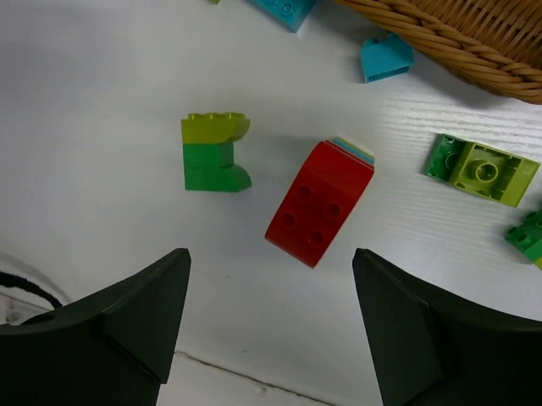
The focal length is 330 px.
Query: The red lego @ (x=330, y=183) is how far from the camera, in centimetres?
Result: 15.7 cm.
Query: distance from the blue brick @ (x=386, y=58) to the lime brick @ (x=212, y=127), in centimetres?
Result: 13.3 cm.
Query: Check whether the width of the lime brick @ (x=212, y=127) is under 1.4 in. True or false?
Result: True.
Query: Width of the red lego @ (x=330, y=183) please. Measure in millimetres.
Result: 30 mm.
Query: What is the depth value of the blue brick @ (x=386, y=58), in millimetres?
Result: 215 mm.
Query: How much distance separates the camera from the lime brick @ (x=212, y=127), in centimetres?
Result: 25.6 cm.
